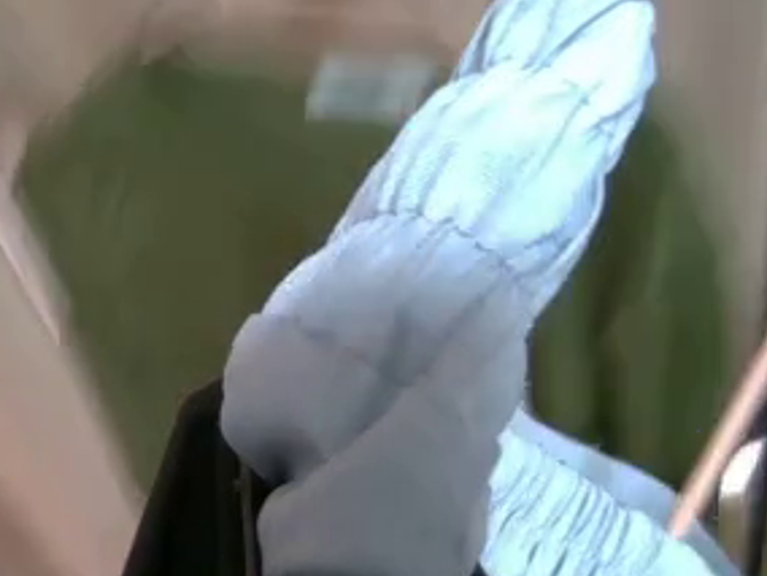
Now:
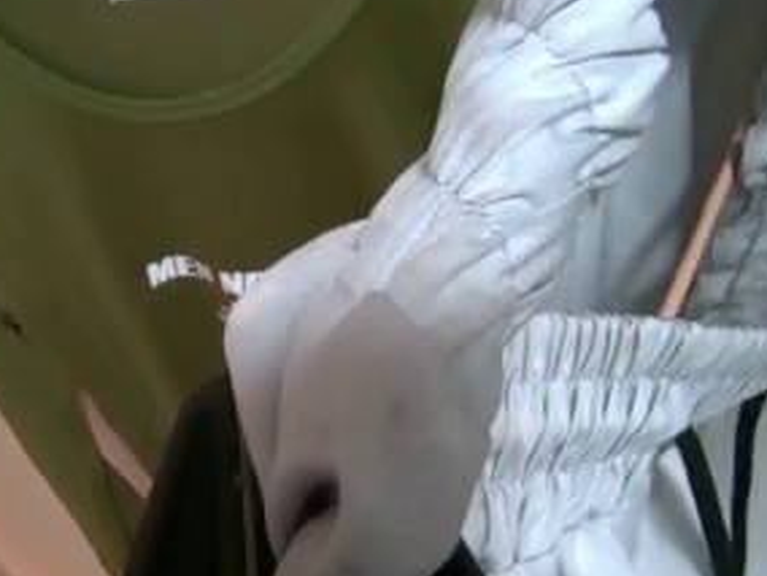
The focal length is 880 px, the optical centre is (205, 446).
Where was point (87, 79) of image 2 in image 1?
[270, 169]
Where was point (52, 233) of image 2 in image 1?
[199, 295]
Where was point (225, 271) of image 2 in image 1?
hidden
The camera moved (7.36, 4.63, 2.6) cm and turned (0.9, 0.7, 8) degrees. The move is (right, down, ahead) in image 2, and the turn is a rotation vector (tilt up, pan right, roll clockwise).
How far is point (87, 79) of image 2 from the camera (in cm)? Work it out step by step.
Same point in image 1: (270, 169)
Lens distortion: small
With the camera's turn undone = (270, 169) rotated by (-0.9, -0.7, -8) degrees = (221, 179)
Parallax in x = 221 - 87 = 134 px
Pixels from centre = 221 - 205 = 16 px
Depth = (focal length * move right - pixels from centre * move ahead) / parallax = (880 * 7.36 - 16 * 2.6) / 134 = (6476.8 - 41.6) / 134 = 6435.2 / 134 = 48.0 cm
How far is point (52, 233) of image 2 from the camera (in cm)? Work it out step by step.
Same point in image 1: (199, 295)
Lens distortion: small
With the camera's turn undone = (199, 295) rotated by (-0.9, -0.7, -8) degrees = (168, 312)
Parallax in x = 168 - 52 = 116 px
Pixels from centre = 168 - 205 = -37 px
Depth = (focal length * move right - pixels from centre * move ahead) / parallax = (880 * 7.36 - (-37) * 2.6) / 116 = (6476.8 - (-96.2)) / 116 = 6573 / 116 = 56.7 cm
